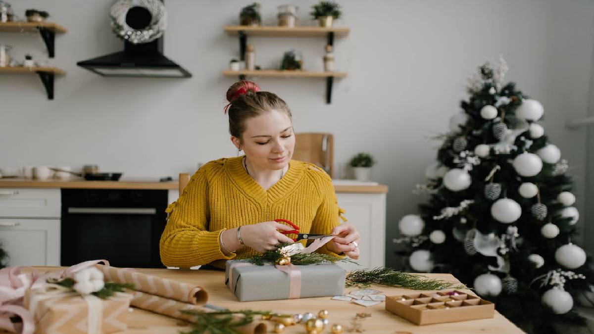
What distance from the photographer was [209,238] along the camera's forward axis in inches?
49.9

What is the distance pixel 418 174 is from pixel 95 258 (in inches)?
90.9

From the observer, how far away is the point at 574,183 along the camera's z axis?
102 inches

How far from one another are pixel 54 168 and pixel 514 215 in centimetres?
288

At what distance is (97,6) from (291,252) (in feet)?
10.2

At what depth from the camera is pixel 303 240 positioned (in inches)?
55.7

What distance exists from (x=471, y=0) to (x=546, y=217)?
1.79m

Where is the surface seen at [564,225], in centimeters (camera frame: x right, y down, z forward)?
(141, 31, 239)

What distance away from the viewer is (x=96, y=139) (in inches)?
135

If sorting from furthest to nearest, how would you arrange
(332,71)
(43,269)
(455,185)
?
(332,71), (455,185), (43,269)

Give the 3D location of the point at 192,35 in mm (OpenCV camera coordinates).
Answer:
(-788, -996, 3420)

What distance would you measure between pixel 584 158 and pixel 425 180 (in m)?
1.17

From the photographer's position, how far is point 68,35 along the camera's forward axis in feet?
11.2

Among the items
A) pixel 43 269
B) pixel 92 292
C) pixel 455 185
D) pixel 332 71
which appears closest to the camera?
pixel 92 292

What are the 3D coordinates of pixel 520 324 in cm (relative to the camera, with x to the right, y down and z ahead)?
(117, 82, 236)

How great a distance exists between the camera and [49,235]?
112 inches

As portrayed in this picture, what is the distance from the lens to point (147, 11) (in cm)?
313

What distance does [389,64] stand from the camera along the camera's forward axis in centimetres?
341

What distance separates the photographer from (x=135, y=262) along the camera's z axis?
2893 millimetres

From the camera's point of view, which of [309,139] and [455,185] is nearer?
[455,185]

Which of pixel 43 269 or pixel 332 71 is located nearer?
pixel 43 269

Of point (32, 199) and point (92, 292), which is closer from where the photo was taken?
point (92, 292)

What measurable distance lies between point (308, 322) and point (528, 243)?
2071mm
